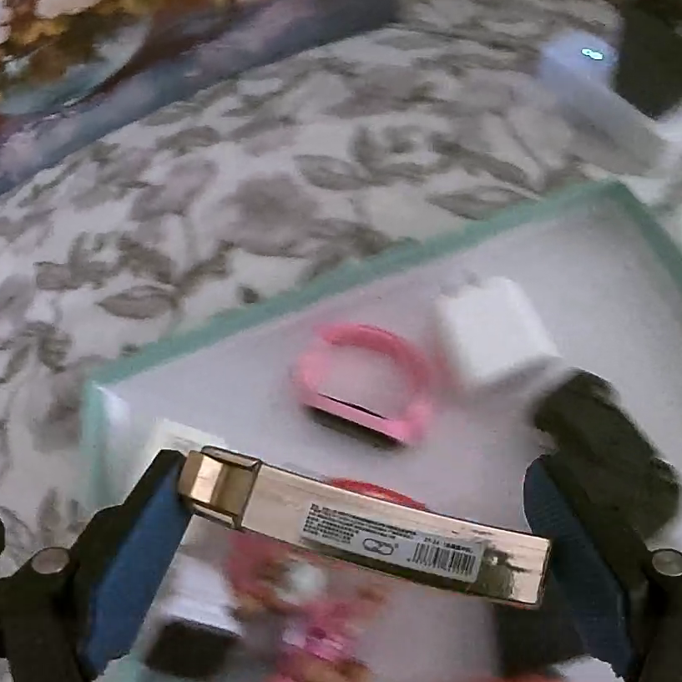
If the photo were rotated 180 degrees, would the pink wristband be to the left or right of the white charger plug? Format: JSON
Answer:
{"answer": "right"}
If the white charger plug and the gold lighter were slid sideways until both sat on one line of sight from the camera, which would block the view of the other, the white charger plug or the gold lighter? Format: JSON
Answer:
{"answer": "the gold lighter"}
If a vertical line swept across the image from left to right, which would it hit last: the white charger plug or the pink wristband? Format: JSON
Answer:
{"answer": "the white charger plug"}
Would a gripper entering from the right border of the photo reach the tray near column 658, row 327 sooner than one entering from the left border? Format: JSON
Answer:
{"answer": "yes"}
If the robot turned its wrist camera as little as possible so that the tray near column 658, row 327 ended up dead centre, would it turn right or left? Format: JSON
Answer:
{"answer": "right"}
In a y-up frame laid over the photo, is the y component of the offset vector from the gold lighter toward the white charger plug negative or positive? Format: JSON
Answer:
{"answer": "positive"}
